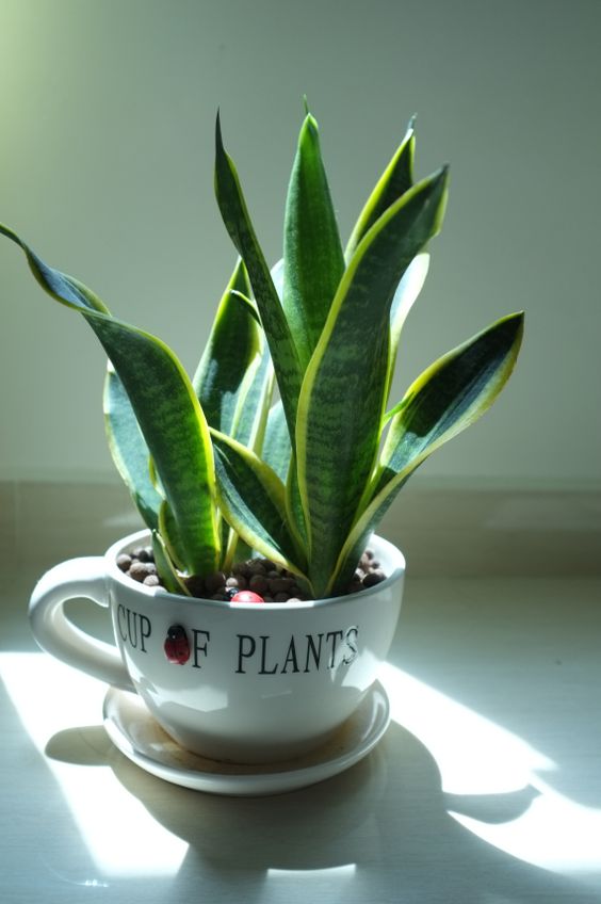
(1) Where along the depth axis is the white saucer at x=234, y=775, counting from the camera?
Solution: 61 centimeters
(2) distance from the cup handle at x=65, y=629 to the spot at x=185, y=509?
Solution: 9 centimeters
(3) Estimate the distance between the camera and the cup handle.
Solution: 66 centimeters
(4) Kindly provide the distance between the spot at x=173, y=532 and the cup rim at x=245, y=607.
Solution: 8 centimeters
(5) does the white ceramic cup sit further than 140 centimeters away from the lens
Return a boolean.
Solution: False
(6) Give me the direct distance from the white saucer at x=234, y=775 to the white ceramic cup at x=230, y=656.
Solution: 6 centimeters
(7) From the camera's point of view, how much farther is the spot at x=407, y=641 than the cup rim at x=245, y=607?
Solution: 22 centimeters
(8) Where along the depth axis is the green striped leaf at x=354, y=375, counting from the camera?
Solution: 57 centimeters
